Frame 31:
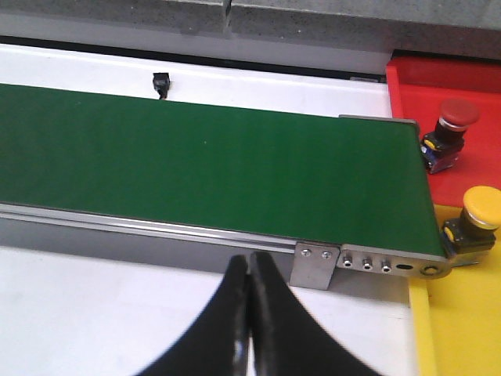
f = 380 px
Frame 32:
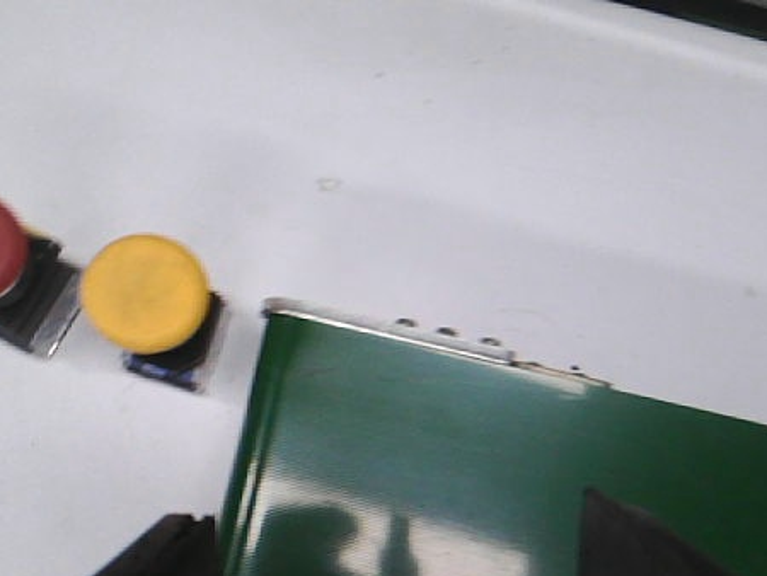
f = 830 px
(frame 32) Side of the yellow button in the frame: left.
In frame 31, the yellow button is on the right.
